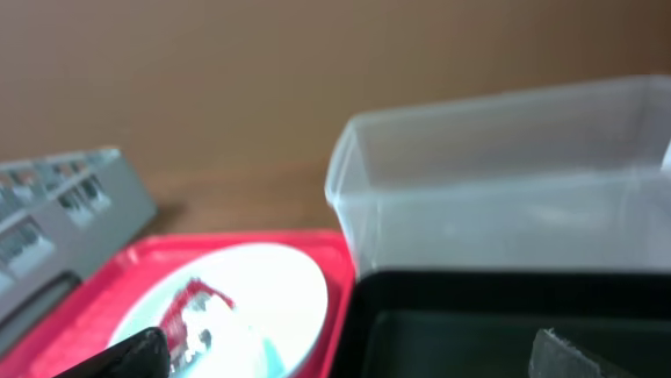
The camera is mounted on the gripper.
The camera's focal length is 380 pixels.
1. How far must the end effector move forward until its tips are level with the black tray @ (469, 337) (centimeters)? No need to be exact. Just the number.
14
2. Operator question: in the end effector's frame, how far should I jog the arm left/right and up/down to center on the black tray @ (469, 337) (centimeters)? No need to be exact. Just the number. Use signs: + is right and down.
(+9, +13)
